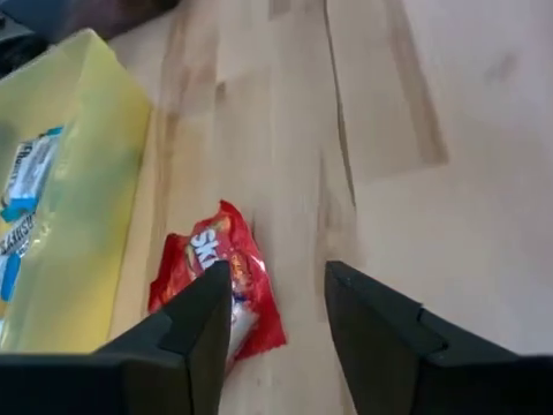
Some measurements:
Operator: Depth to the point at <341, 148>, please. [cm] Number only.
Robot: 20.1
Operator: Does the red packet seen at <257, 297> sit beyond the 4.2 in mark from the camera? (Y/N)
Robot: Y
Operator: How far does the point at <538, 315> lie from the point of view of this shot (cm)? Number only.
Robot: 13.7
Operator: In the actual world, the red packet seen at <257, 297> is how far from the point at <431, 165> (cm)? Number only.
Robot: 10.1
